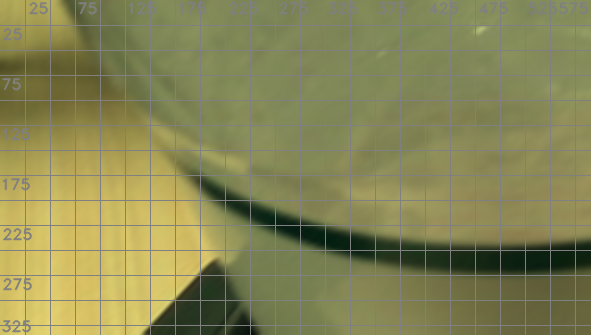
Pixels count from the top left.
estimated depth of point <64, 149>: 11 inches.
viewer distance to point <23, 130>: 12 inches.
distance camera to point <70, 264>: 9 inches.
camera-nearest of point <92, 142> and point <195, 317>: Point <195, 317>.
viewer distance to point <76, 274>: 9 inches.
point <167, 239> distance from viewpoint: 9 inches.
